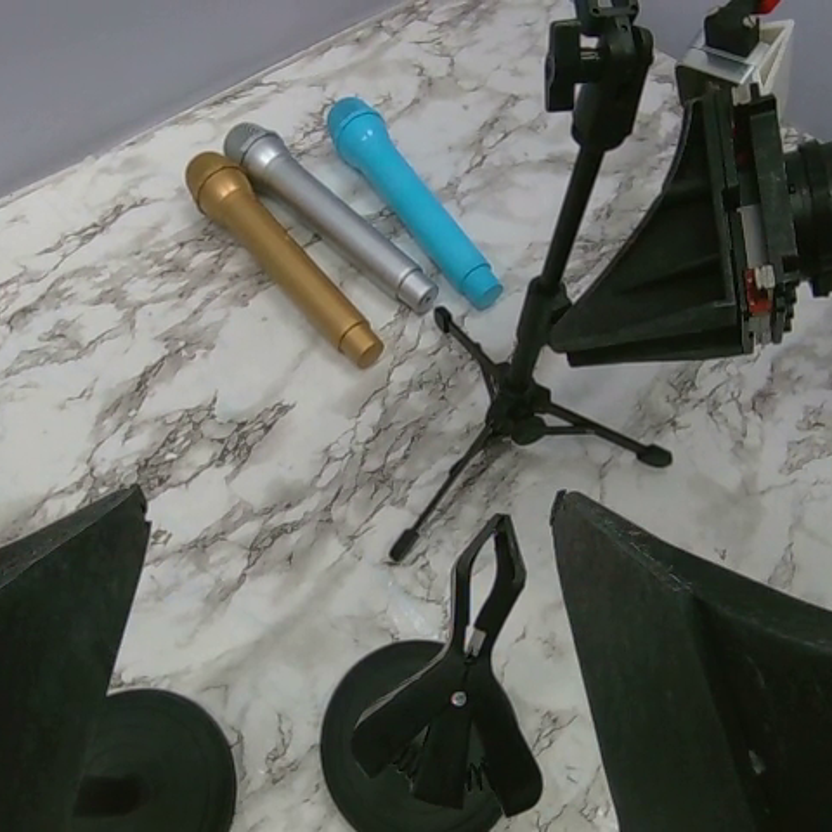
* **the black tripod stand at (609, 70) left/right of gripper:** Right.
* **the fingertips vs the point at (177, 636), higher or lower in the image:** Higher.
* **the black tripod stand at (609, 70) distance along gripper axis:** 6.1 inches.
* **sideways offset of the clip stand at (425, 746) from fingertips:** Right 0.8 inches.
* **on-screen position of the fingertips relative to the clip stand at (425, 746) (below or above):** Above.
